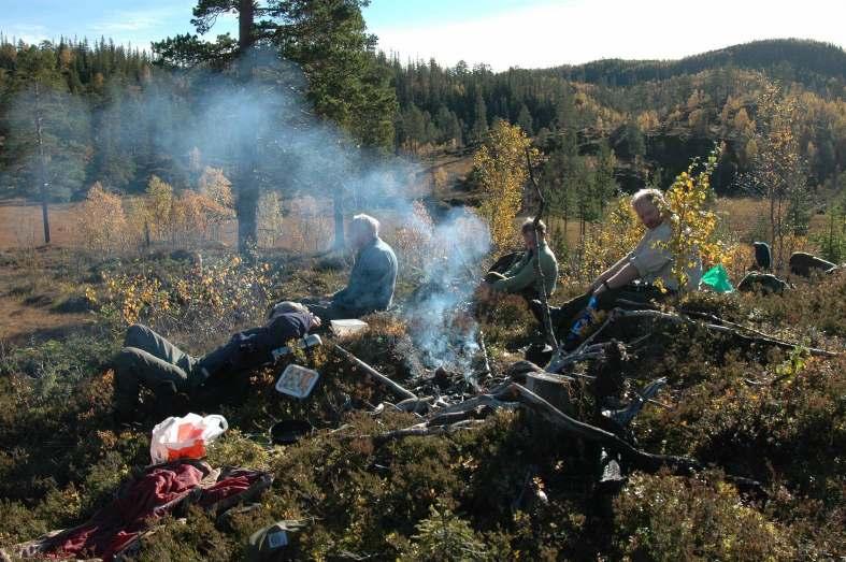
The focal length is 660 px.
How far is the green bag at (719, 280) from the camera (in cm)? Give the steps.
Opposite edges: (700, 284), (732, 284)
Physical size ≈ 32.5 cm
Apparent size = 732 − 700 = 32 px
Depth = focal length × physical size / apparent size = 660 × 32.5 / 32 = 670.3 cm
